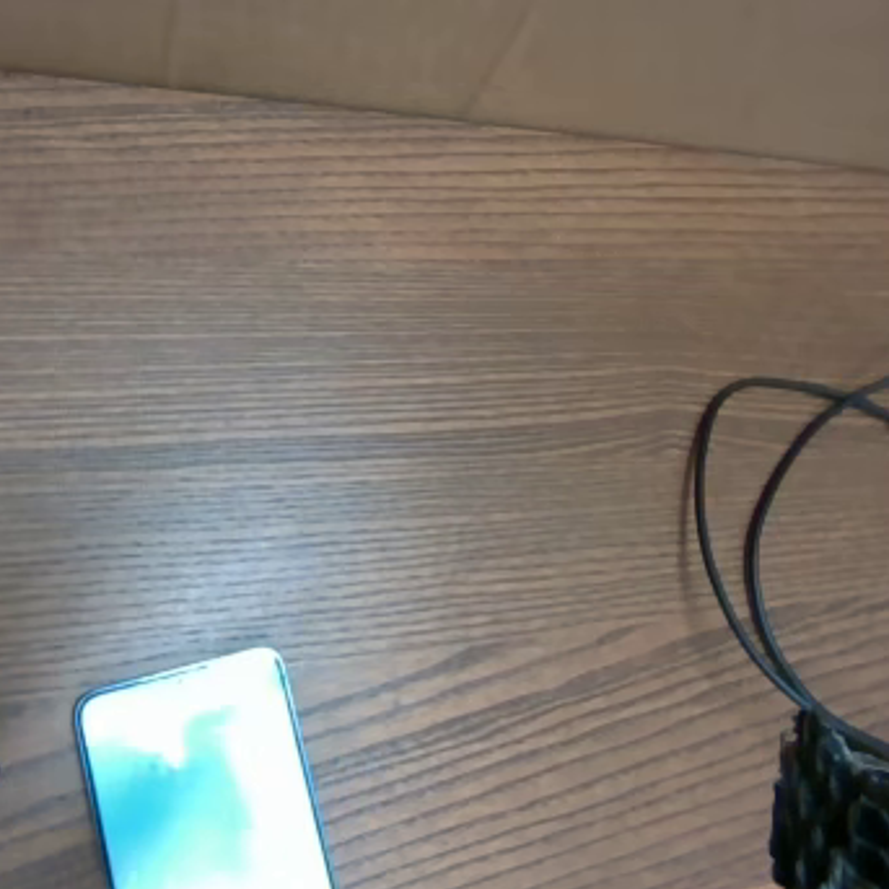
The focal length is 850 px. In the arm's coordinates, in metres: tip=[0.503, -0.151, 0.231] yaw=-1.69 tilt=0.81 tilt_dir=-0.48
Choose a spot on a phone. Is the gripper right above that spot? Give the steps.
Phone: pixel (193, 755)
Spot straight below the gripper: (163, 728)
Offset right in the picture ~ 0.011 m
Offset up in the picture ~ -0.009 m
Picture right, in the arm's axes = (cos(yaw), sin(yaw)) = (cos(-1.69), sin(-1.69)) = (-0.119, -0.993)
Picture up, in the arm's axes = (-sin(yaw), cos(yaw)) = (0.993, -0.119)
Move = offset right * picture right + offset up * picture up = 0.011 * (-0.119, -0.993) + (-0.009) * (0.993, -0.119) = (-0.010, -0.010) m
Goal = tip + move = (0.503, -0.151) + (-0.010, -0.010) = (0.493, -0.161) m
Length of the move = sqrt((-0.010)**2 + (-0.010)**2) = 0.014 m
Lined up (within 0.02 m)? 0.014 < 0.02, so yes
